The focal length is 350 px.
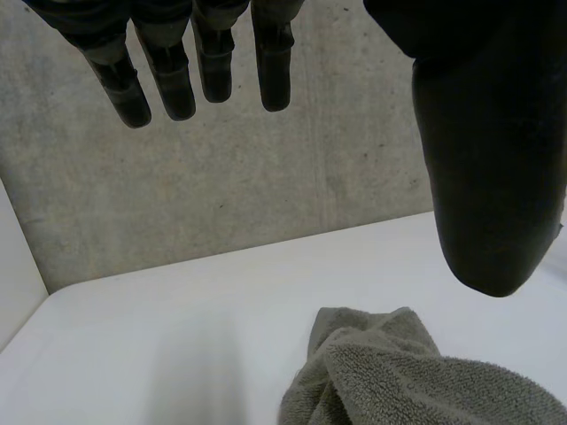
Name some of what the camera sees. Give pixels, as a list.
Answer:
- towel [416, 376]

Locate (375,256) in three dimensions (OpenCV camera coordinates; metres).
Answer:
(0.165, 0.074, 0.630)

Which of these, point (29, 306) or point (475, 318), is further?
point (29, 306)

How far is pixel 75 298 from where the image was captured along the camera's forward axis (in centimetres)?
61.7

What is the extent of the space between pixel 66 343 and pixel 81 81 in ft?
1.37

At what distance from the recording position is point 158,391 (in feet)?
1.26

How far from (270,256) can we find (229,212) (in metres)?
0.12

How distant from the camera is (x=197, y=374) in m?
0.40

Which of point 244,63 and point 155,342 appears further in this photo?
point 244,63

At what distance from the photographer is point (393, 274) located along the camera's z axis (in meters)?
0.57

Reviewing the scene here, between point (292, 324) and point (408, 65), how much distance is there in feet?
1.79

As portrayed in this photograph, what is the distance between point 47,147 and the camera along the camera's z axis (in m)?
0.60

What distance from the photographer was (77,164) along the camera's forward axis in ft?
2.02

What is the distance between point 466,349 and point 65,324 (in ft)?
1.88

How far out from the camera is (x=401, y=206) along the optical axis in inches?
30.54

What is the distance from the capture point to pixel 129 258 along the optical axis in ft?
2.25

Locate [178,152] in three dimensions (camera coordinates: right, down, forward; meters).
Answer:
(-0.196, -0.117, 0.645)
